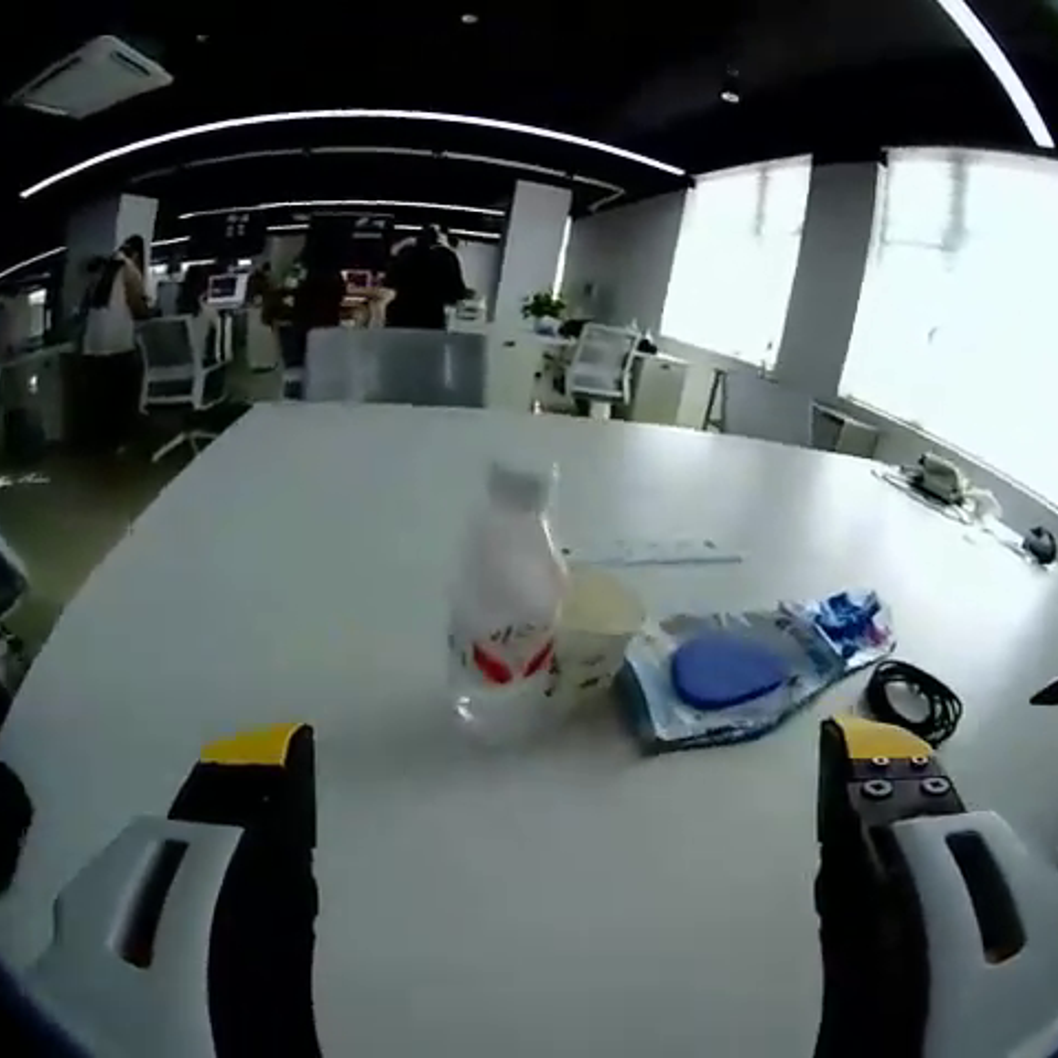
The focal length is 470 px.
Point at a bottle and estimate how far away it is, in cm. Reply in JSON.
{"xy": [512, 578], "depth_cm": 22.9}
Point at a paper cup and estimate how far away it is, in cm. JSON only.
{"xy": [600, 618], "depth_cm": 28.0}
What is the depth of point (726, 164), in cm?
312.7
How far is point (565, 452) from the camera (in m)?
0.795
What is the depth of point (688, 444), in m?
1.013
